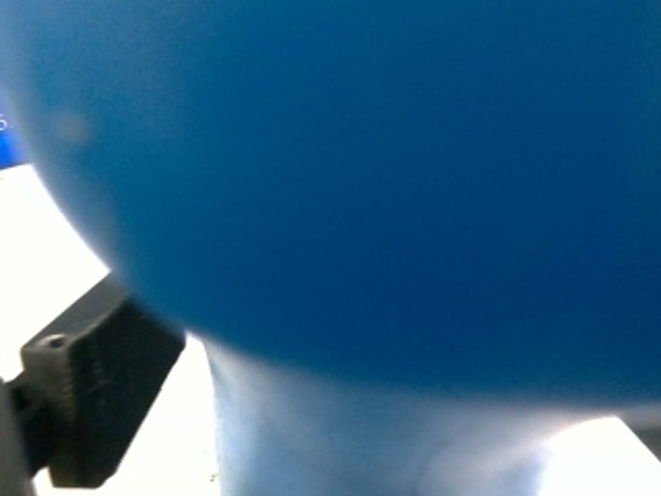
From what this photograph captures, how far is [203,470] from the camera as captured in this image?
14.6 centimetres

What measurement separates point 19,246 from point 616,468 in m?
0.276

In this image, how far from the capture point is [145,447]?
15.1 cm

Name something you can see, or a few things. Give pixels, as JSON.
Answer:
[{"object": "blue bottle", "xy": [426, 187]}]

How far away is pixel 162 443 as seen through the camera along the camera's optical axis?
0.152m

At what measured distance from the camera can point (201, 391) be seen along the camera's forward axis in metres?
0.168

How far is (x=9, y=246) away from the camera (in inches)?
9.04

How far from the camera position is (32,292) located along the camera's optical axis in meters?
0.205

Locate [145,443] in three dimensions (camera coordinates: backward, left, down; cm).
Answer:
(-15.2, 6.3, 6.7)

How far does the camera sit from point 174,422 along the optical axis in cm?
15.8

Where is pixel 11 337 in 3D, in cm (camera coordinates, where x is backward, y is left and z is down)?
(-18.4, 13.3, 3.8)

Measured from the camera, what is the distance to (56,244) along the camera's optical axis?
0.757ft
